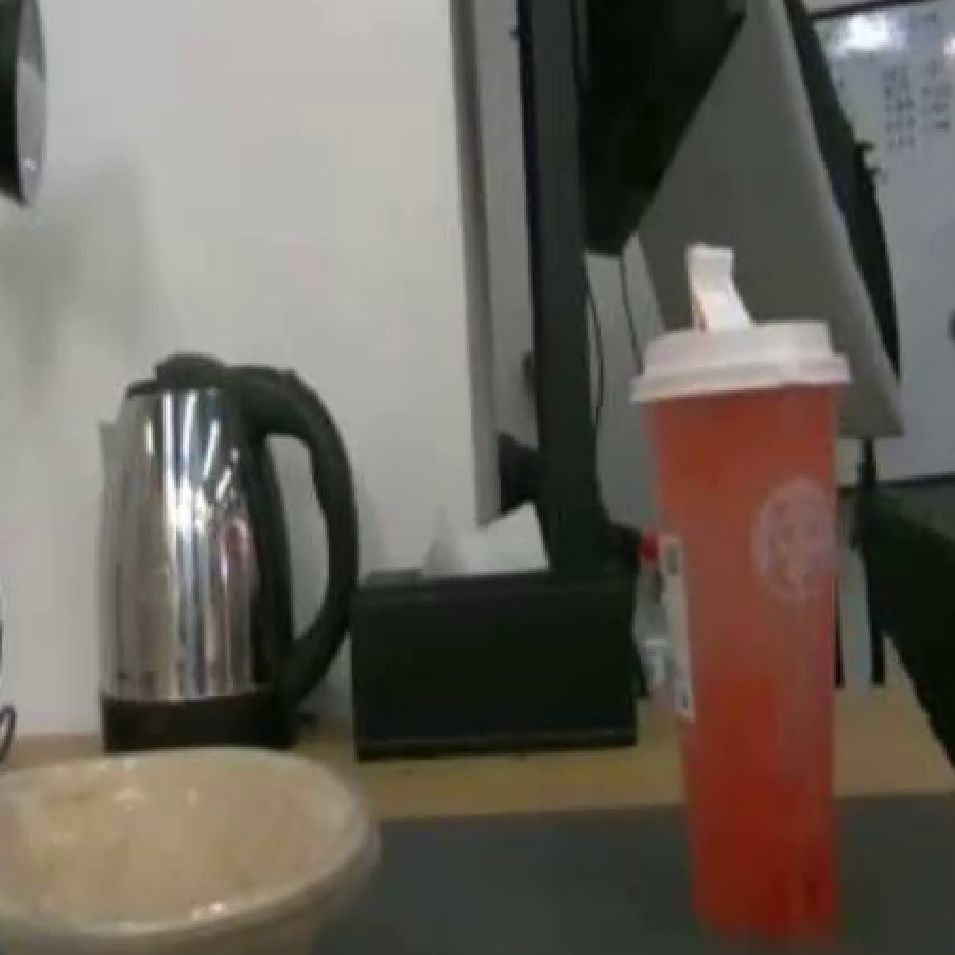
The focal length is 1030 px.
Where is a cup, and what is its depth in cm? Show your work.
Position in the image: (735, 397)
Edge pixels: (663, 592), (835, 595)
Size in pixels = √((835 − 663)² + (595 − 592)²) = 172 px
Physical size ≈ 6.6 cm
Depth = focal length × physical size / size in pixels = 1030 × 6.6 / 172 = 39.5 cm
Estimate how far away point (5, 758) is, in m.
0.870
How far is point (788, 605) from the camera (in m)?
0.409
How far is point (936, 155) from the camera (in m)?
2.538
